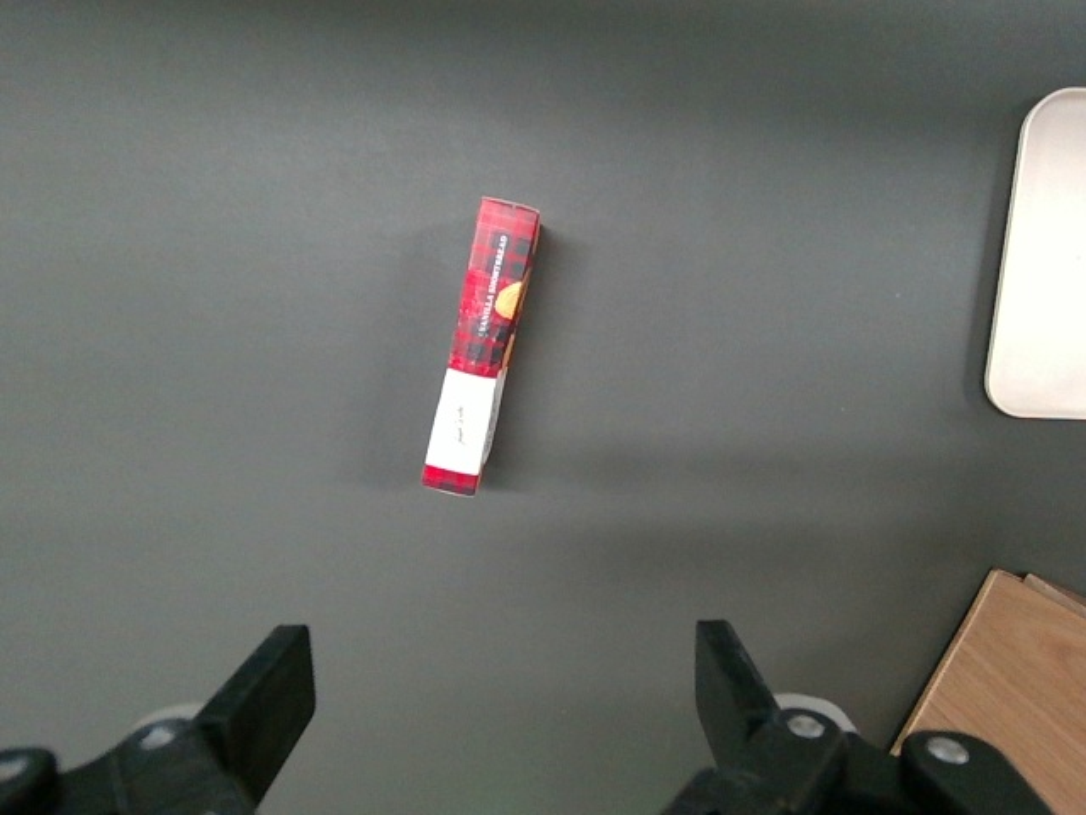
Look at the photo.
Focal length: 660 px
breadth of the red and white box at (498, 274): 4.1 centimeters
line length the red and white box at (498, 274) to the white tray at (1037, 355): 46.6 centimeters
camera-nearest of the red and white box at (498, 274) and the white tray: The red and white box
